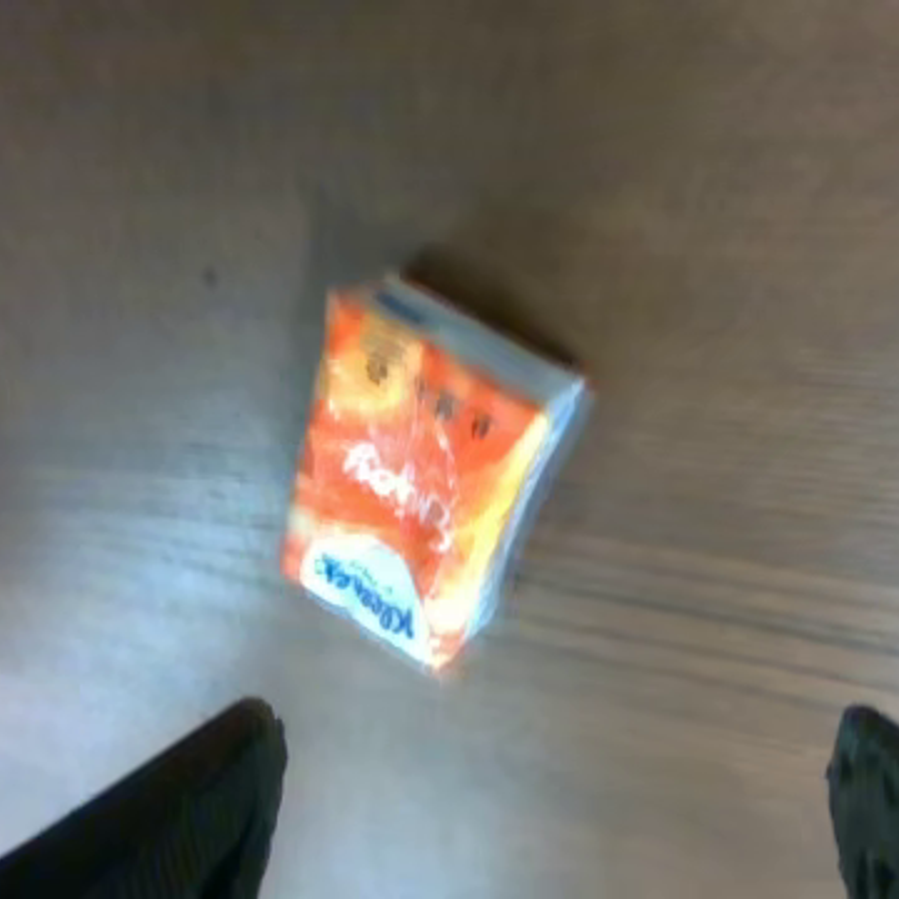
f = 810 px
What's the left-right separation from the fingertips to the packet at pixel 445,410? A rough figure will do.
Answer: Left by 2 cm.
